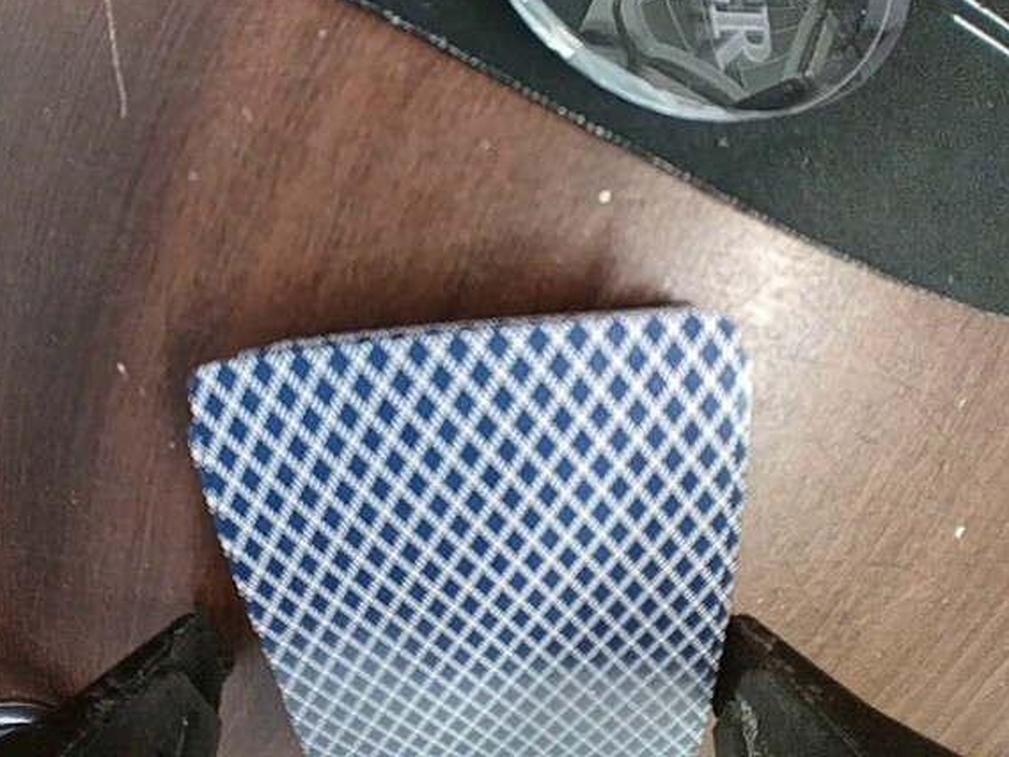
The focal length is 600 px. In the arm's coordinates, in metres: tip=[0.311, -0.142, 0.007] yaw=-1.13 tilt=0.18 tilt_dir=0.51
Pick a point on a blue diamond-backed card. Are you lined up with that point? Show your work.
Blue diamond-backed card: pixel (476, 522)
Spot straight below the gripper: (464, 658)
Gap right in the image ≈ 0.001 m
Gap up in the image ≈ 0.038 m
Image right, in the arm's axes = (cos(yaw), sin(yaw)) = (cos(-1.13), sin(-1.13)) = (0.427, -0.904)
Image up, in the arm's axes = (-sin(yaw), cos(yaw)) = (0.904, 0.427)
Move = gap right · image right + gap up · image up = 0.001 · (0.427, -0.904) + 0.038 · (0.904, 0.427) = (0.035, 0.015) m
New position = tip + move = (0.311, -0.142) + (0.035, 0.015) = (0.346, -0.127) m
Distance to move = √(0.035² + 0.015²) = 0.038 m
Lined up (within 0.02 m)? 0.038 ≥ 0.02, so no
